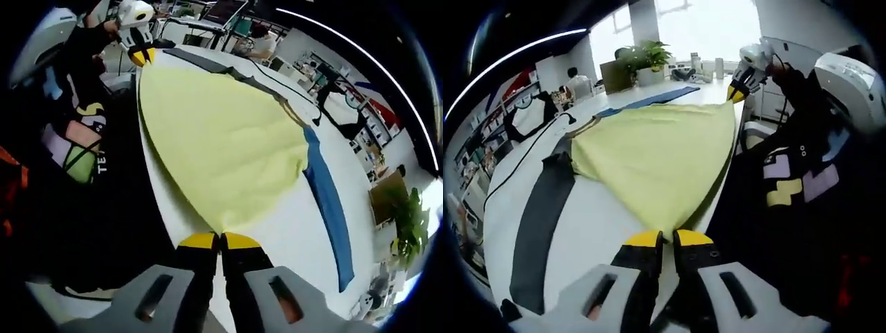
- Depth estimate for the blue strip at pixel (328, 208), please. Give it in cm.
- Around 22.7 centimeters.
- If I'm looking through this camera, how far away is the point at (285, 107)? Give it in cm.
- That's 39.3 centimeters.
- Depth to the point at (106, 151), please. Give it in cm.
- Roughly 16.3 centimeters from the viewpoint.
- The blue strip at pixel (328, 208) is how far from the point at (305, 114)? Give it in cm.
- Around 41.3 centimeters.
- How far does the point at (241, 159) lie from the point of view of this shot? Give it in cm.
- 19.7 centimeters from the camera.
